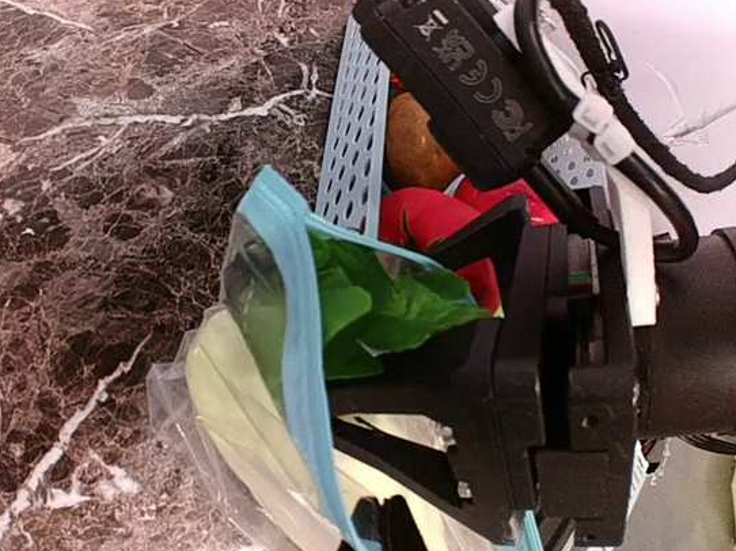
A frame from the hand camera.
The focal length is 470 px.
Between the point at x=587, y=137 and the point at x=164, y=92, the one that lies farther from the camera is the point at x=164, y=92.
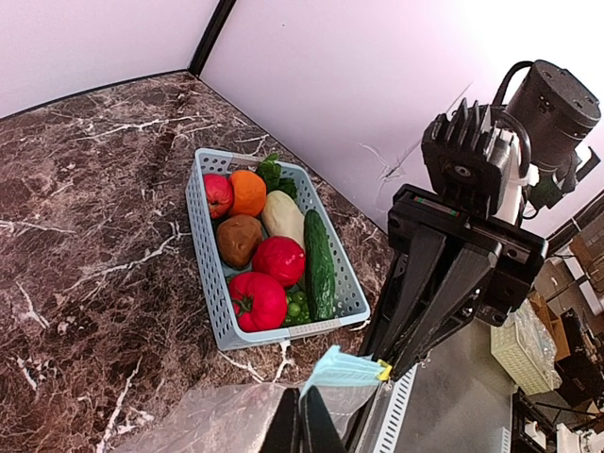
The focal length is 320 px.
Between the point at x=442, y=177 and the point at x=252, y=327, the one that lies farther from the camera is the point at x=252, y=327.
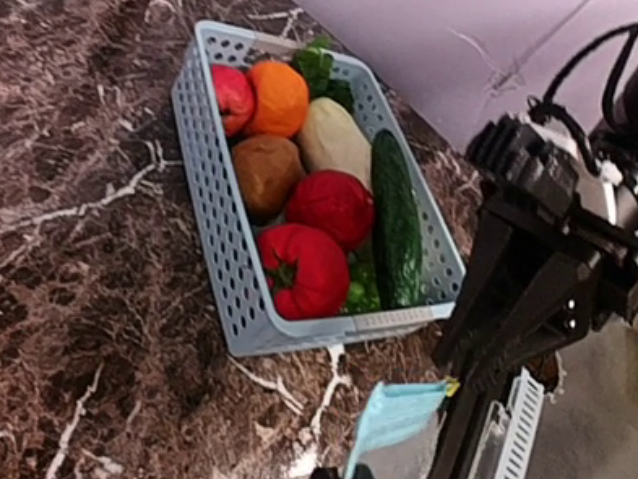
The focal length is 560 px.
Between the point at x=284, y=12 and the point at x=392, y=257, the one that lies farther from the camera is the point at x=284, y=12.
